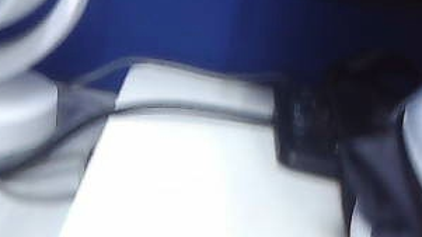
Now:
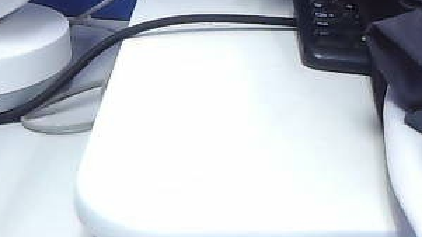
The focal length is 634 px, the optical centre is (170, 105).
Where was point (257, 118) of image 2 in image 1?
[231, 215]
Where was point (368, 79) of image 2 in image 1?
[338, 187]
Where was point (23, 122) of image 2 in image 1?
[1, 186]
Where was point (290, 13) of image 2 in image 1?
[270, 109]
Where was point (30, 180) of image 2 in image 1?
out of view
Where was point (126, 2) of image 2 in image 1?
[116, 75]
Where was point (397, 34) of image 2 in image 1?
[368, 152]
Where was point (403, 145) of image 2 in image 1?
out of view
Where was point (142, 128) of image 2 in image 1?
[120, 212]
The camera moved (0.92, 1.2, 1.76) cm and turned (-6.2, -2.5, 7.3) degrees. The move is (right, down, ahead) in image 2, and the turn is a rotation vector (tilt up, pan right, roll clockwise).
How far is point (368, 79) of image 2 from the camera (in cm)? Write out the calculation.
In image 1: (338, 187)
Lens distortion: small
Corrected for the turn = (338, 187) rotated by (6.2, 2.5, -7.3) degrees = (372, 95)
Shift in y = 95 − 79 = 16 px
Pixels from centre = 95 − 105 = -10 px
Depth = (focal length × move down − pixels from centre × move ahead) / shift = (634 × 1.2 − (-10) × 1.76) / 16 = (760.8 − (-17.6)) / 16 = 778.4 / 16 = 48.6 cm
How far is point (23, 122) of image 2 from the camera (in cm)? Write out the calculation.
In image 1: (1, 186)
Lens distortion: small
Corrected for the turn = (1, 186) rotated by (6.2, 2.5, -7.3) degrees = (39, 135)
Shift in x = 39 − 23 = 16 px
Pixels from centre = 39 − 170 = -131 px
Depth = (focal length × move right − pixels from centre × move ahead) / shift = (634 × 0.92 − (-131) × 1.76) / 16 = (583.28 − (-230.56)) / 16 = 813.84 / 16 = 50.9 cm
